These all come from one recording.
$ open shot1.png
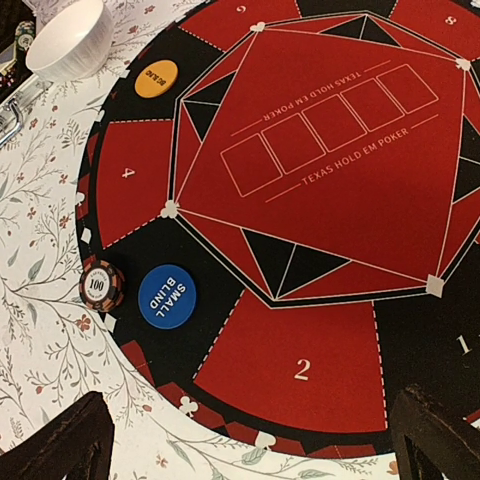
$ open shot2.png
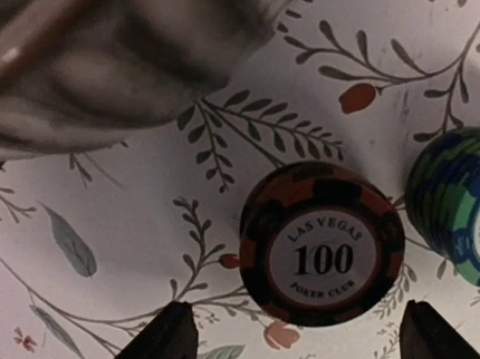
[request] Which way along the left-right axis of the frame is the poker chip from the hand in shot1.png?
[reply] left
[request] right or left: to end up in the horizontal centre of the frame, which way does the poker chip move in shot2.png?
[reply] left
